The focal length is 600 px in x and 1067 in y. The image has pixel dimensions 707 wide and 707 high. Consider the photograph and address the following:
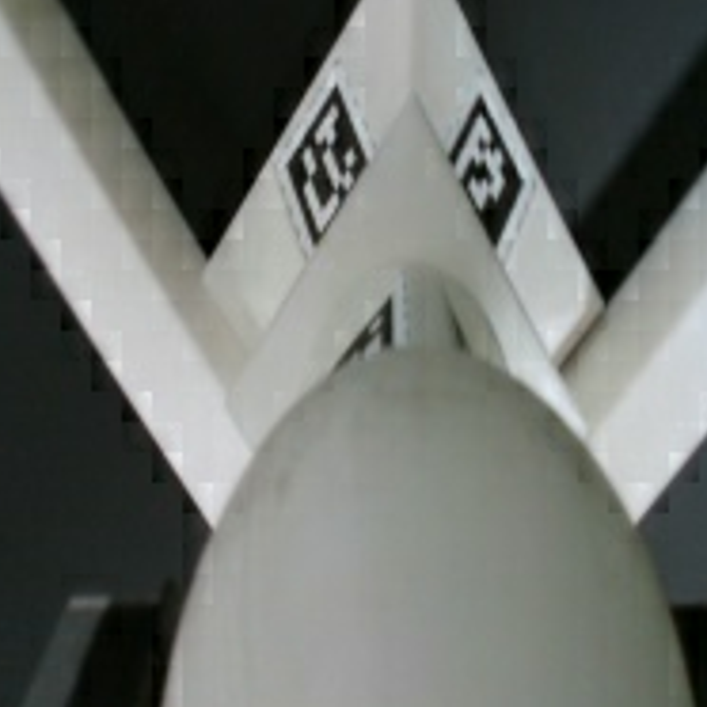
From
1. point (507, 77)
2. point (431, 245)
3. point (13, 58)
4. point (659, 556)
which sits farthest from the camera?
point (659, 556)

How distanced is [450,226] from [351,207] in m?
0.020

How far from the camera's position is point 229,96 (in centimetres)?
17.8

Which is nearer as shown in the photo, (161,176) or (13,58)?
(13,58)

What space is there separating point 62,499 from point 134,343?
6.8cm

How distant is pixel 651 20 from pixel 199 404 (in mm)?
141

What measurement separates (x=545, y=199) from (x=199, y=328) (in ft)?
0.332

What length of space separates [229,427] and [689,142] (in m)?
0.141

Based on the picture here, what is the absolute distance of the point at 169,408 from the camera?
166 millimetres

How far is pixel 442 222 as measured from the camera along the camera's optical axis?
0.398ft

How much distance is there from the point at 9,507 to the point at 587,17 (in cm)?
20.7

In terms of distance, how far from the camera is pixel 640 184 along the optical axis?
17.7 cm

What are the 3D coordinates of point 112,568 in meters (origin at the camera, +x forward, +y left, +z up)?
(0.213, 0.084, -0.042)

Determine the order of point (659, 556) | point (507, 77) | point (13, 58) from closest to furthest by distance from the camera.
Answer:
1. point (13, 58)
2. point (507, 77)
3. point (659, 556)

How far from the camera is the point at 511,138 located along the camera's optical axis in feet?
0.557

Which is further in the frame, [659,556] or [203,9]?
[659,556]

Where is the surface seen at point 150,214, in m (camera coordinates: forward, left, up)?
(0.171, 0.057, 0.022)

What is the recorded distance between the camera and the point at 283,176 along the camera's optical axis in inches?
6.82

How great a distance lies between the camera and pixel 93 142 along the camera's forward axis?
0.161m

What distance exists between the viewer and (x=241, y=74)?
0.177 meters

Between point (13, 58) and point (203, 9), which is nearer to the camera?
point (13, 58)

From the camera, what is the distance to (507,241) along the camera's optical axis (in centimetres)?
16.8

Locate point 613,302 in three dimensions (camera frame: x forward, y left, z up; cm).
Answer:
(17.7, -7.8, 0.9)
